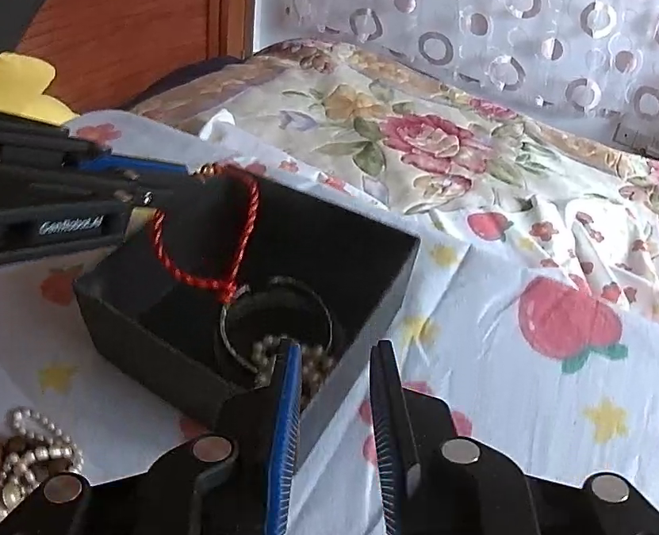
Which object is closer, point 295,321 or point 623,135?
point 295,321

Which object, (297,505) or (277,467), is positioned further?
(297,505)

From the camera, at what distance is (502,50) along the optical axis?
5.765ft

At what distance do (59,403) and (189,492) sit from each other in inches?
7.61

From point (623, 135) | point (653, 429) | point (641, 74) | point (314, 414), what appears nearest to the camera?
point (314, 414)

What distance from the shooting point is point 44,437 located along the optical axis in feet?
0.661

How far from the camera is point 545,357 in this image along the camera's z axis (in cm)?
26.9

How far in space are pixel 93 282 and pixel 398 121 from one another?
0.985 meters

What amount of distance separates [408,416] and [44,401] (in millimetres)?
213

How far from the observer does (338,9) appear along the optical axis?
1.971 metres

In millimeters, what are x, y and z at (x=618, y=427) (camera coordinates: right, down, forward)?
(163, 94, 232)

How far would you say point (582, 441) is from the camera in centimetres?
22.7

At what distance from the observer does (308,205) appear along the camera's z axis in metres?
0.271

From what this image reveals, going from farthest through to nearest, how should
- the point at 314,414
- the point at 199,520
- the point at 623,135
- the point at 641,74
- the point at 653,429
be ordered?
the point at 623,135
the point at 641,74
the point at 653,429
the point at 314,414
the point at 199,520

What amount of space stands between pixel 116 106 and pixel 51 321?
0.961 meters

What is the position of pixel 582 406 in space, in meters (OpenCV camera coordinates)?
(0.143, 0.081, 0.243)

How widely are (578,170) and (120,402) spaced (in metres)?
1.096

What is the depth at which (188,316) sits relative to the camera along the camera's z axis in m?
0.271

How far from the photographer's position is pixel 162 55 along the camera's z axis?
3.646 feet

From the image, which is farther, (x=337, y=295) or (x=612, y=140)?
(x=612, y=140)

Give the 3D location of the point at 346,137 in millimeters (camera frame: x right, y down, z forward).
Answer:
(37, -274, 1008)

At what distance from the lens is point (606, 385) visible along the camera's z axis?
255 mm

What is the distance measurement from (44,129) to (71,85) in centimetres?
89.2
